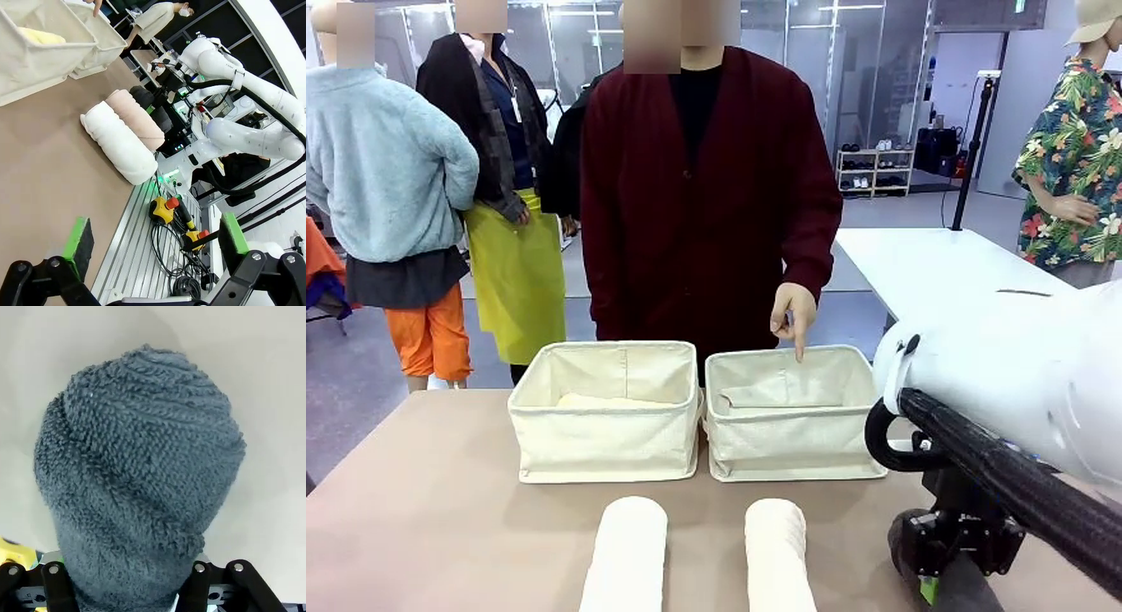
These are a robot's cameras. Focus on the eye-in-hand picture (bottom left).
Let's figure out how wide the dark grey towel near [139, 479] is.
Approximately 74 mm.
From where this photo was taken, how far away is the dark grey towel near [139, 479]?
Approximately 83 mm.
